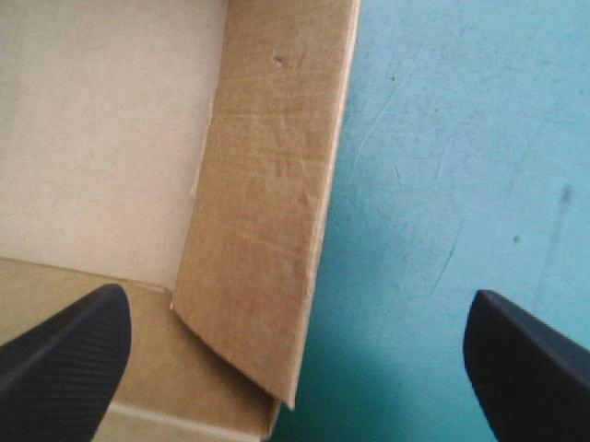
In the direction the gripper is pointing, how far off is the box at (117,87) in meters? I'd say 0.179m.
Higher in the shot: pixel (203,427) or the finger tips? The finger tips are higher in the shot.
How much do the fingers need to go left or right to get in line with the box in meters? It's 0.108m to the left.
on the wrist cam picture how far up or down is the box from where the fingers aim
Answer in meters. Around 0.039m up, I think.
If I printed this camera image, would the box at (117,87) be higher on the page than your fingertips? Yes.
